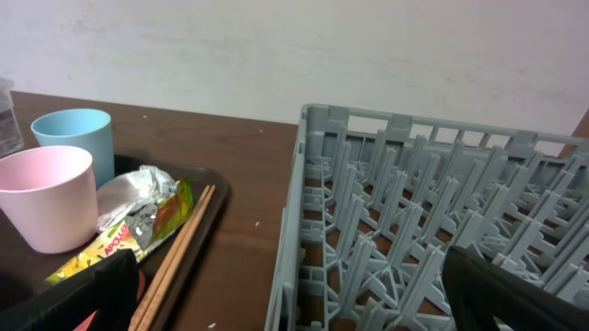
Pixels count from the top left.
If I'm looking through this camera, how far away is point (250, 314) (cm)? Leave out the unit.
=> 25.4
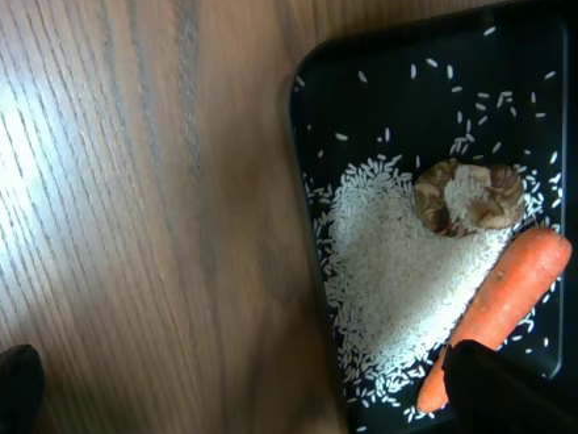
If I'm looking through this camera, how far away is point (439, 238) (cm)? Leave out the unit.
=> 25.6
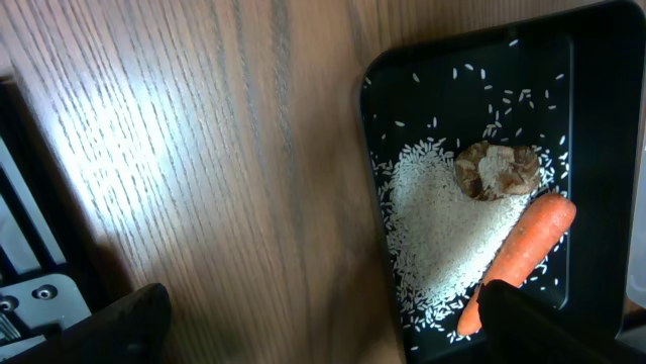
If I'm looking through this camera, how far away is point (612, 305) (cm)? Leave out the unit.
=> 26.5
